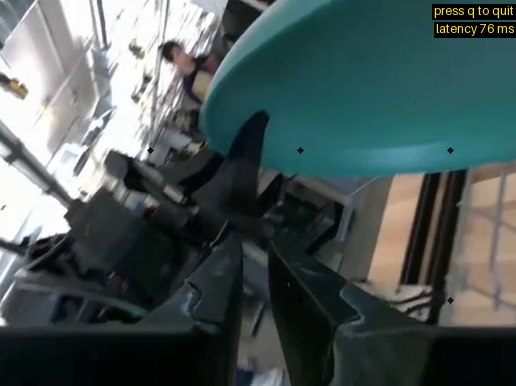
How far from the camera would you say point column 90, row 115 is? Estimated at 493 centimeters.
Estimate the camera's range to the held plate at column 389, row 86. Approximately 19 centimeters.
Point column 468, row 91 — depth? Approximately 19 centimeters.
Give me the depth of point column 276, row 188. That's 247 centimeters.
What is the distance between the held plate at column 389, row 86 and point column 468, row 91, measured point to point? Close to 4 centimeters.
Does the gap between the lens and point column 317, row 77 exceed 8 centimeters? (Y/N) Y.
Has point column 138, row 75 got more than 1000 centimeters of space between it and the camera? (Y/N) N.
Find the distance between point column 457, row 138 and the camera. Roughly 24 centimeters.
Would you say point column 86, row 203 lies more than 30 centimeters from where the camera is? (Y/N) N.
